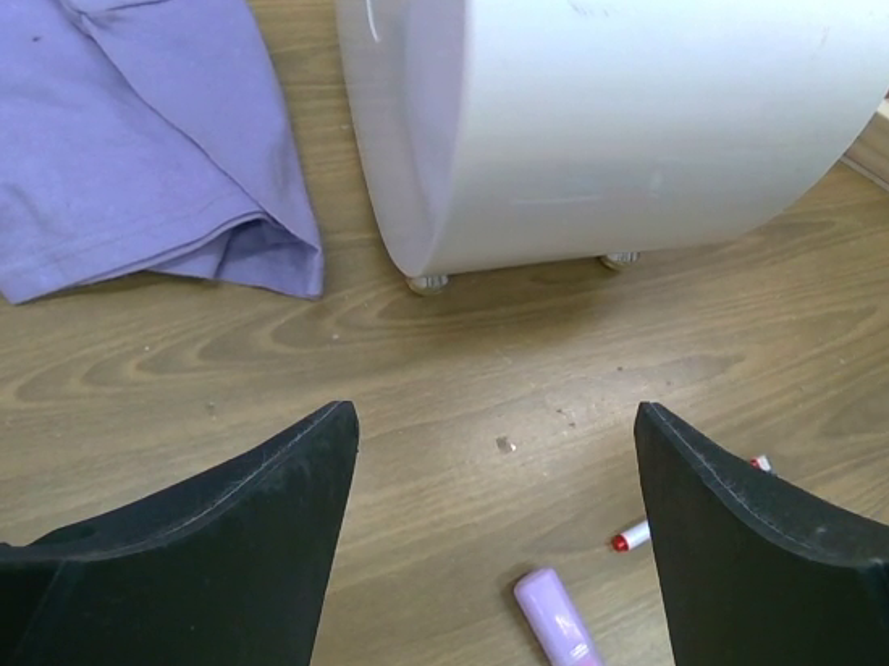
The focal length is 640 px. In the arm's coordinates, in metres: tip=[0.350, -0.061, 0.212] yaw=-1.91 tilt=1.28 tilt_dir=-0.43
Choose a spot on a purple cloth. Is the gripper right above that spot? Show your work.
Purple cloth: at (149, 159)
Spot straight below the gripper: (394, 515)
Error right in the picture ≈ -0.135 m
Error up in the picture ≈ 0.158 m
Picture right, in the arm's axes = (cos(yaw), sin(yaw)) = (cos(-1.91), sin(-1.91)) = (-0.333, -0.943)
Picture up, in the arm's axes = (-sin(yaw), cos(yaw)) = (0.943, -0.333)
Move = error right × picture right + error up × picture up = -0.135 × (-0.333, -0.943) + 0.158 × (0.943, -0.333) = (0.194, 0.075) m
Target = tip + move = (0.350, -0.061) + (0.194, 0.075) = (0.544, 0.014) m
Distance to move = √(0.194² + 0.075²) = 0.208 m
Lined up (within 0.02 m)? 0.208 ≥ 0.02, so no
